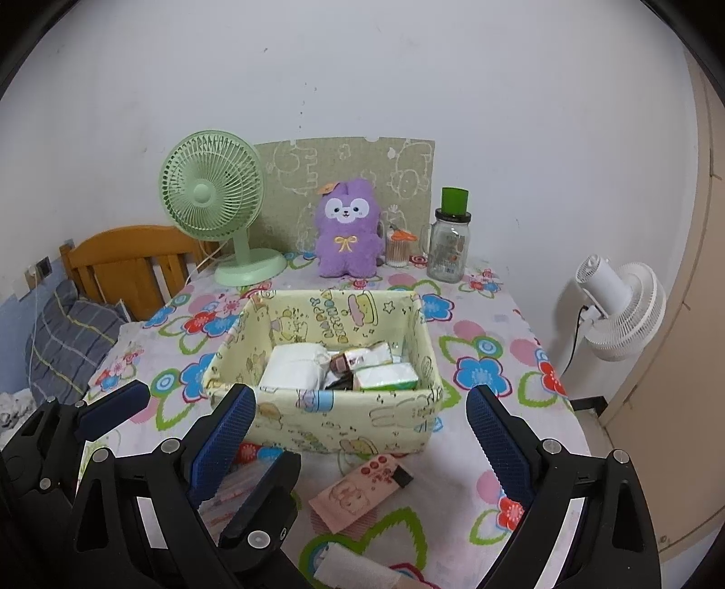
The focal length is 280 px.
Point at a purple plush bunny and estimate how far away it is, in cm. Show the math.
Pixel: (348, 246)
Endpoints: (317, 227), (376, 228)
Apparent size = √((376 - 317)² + (228 - 227)²) = 59 px
Real size ≈ 12.2 cm
Distance from the camera = focal length · real size / apparent size = 280 · 12.2 / 59 = 57.9 cm
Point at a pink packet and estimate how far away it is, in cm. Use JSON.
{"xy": [374, 481], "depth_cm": 21.5}
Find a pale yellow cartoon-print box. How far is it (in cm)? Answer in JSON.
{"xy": [353, 422], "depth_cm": 20.5}
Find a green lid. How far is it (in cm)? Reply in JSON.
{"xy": [454, 199], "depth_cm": 46.5}
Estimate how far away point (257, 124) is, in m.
0.516
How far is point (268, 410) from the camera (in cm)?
19.9
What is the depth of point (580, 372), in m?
0.868
